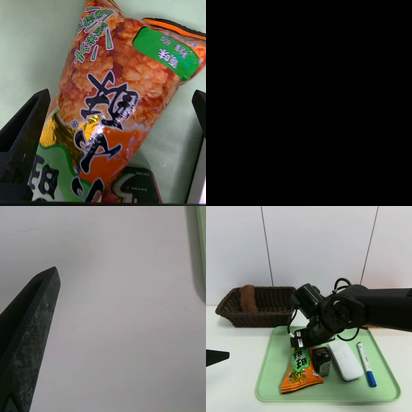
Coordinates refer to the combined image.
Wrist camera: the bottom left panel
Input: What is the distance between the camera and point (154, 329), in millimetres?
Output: It's about 266 millimetres away.
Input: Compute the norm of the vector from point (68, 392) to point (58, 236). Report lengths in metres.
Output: That's roughly 0.132 metres.
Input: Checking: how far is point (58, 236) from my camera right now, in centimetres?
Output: 25.9 centimetres, roughly.
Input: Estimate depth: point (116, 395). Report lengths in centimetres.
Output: 26.4 centimetres, roughly.
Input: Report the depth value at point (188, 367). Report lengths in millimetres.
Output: Somewhere near 268 millimetres.
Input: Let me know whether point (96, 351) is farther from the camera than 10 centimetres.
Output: Yes.
